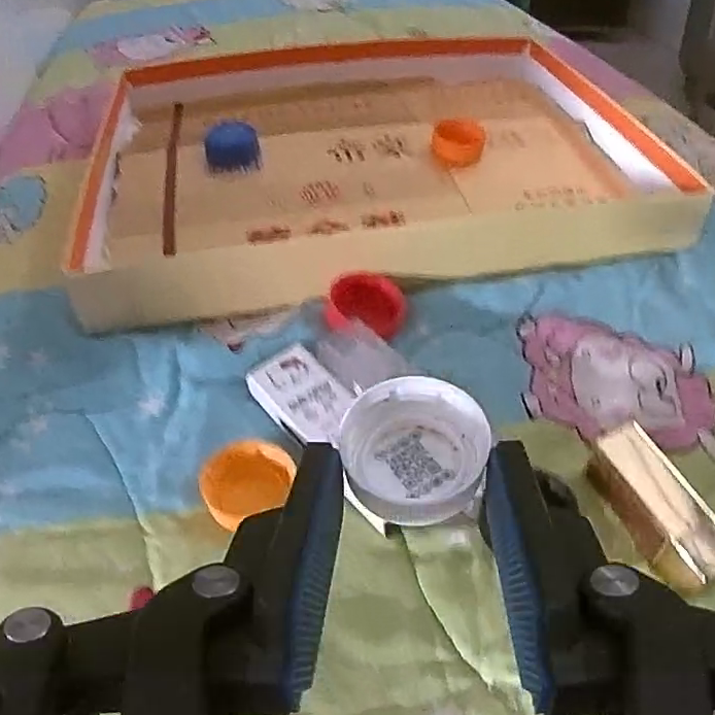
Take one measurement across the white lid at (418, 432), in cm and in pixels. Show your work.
Actual size ≈ 3.1 cm
Edges: (389, 520), (436, 380)
Apparent size = sqrt((436 - 389)^2 + (520 - 380)^2) = 148 px
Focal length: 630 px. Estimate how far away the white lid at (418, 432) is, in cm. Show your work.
Distance = focal length * actual size / apparent size = 630 * 3.1 / 148 = 13.2 cm
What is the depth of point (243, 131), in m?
0.328
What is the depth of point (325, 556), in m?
0.096
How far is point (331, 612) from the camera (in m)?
0.162
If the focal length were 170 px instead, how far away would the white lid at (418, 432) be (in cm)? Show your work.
Distance = focal length * actual size / apparent size = 170 * 3.1 / 148 = 3.6 cm
